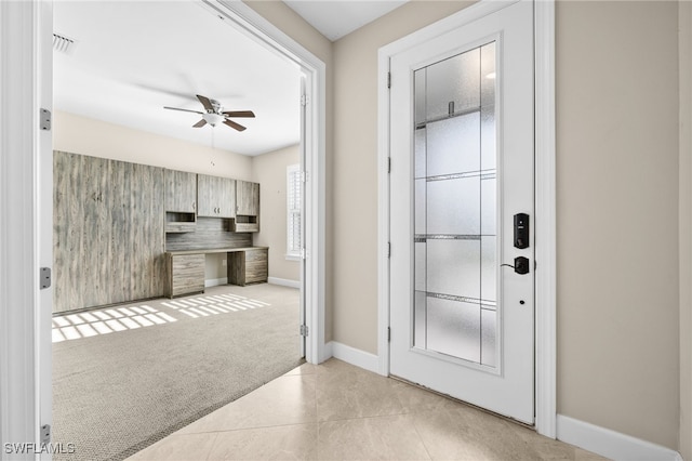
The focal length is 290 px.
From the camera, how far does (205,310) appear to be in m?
4.13

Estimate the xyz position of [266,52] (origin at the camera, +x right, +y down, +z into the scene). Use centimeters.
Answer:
(-78, -174, 283)

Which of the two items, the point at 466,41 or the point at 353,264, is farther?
the point at 353,264

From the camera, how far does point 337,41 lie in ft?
8.17

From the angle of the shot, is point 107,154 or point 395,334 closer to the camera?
point 395,334

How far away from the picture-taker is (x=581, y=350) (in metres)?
1.46

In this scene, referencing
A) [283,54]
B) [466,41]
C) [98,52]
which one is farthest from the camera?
[98,52]

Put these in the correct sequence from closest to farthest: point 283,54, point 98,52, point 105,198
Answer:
point 283,54 < point 98,52 < point 105,198

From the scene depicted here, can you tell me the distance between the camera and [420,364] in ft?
6.59

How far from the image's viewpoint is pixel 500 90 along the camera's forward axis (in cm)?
169

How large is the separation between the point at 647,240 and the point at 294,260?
17.0 ft

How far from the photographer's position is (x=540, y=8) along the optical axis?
61.3 inches

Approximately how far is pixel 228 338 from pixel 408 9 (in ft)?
10.9

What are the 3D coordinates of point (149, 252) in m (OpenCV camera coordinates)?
(-3.21, 0.36, 4.72)

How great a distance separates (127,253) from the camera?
4.46m

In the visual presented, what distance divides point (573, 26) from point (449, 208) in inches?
43.5

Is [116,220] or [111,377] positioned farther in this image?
[116,220]

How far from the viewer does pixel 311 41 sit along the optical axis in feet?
7.64

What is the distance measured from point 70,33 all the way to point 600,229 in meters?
4.17

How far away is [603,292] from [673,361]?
1.15ft

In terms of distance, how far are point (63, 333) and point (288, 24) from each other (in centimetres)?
388

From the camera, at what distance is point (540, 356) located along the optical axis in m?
1.56

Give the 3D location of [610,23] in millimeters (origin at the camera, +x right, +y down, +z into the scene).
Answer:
(1274, -998, 1391)
